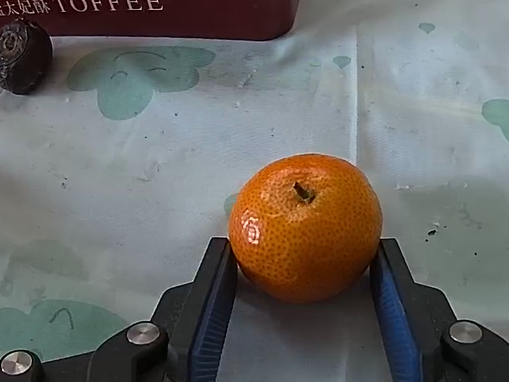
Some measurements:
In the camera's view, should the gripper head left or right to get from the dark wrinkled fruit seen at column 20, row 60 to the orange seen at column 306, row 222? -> right
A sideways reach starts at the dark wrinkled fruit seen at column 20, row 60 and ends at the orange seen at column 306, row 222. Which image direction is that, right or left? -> right
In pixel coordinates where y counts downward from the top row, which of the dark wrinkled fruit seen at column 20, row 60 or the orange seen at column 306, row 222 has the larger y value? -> the orange
